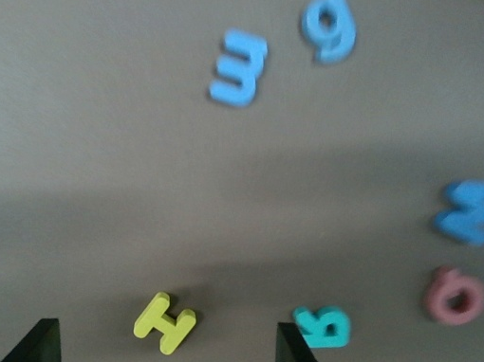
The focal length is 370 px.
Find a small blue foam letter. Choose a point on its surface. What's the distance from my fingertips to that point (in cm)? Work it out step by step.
Where the fingertips would meet: at (168, 340), depth ≈ 16.4 cm
Small blue foam letter: at (328, 26), depth ≈ 20.4 cm
Forward = object depth − fingertip depth = 20.4 − 16.4 = 4.0 cm
Right of the fingertips ≈ 8.7 cm
Down from the fingertips ≈ -16.0 cm
Straight-line distance = √(forward² + right² + down²) = √(4.0² + 8.7² + (-16.0)²) = 18.6 cm
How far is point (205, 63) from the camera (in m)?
0.208
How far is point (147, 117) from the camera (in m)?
0.212
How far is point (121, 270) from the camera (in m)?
0.229
